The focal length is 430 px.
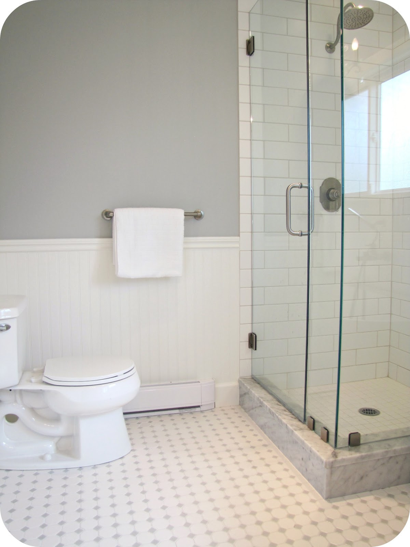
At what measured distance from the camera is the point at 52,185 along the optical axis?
2086 mm

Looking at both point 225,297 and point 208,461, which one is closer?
point 208,461

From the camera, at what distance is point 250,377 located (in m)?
2.42

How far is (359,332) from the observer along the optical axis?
1.69 metres

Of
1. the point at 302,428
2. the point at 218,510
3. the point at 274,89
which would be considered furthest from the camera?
the point at 274,89

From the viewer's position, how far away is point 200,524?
140cm

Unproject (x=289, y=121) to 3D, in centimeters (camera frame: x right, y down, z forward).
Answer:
(38, -68, 193)

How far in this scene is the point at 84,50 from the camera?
2068 mm

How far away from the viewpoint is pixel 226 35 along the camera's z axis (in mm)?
2252

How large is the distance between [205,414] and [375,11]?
1954 millimetres

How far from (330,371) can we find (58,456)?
3.86 ft

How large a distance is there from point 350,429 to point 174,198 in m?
1.36

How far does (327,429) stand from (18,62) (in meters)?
2.10

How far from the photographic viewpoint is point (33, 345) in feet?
6.95

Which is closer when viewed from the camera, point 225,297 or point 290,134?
point 290,134

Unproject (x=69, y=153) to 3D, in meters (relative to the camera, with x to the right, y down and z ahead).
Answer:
(-0.66, -0.58, 2.09)

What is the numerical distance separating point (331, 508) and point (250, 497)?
0.91 ft

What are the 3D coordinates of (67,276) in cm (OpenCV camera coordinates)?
(-68, 2, 213)

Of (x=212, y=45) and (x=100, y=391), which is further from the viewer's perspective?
(x=212, y=45)

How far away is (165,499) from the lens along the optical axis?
153 cm

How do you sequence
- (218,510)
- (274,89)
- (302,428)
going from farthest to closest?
(274,89), (302,428), (218,510)

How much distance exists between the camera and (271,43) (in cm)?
208

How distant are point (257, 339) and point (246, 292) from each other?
0.27m
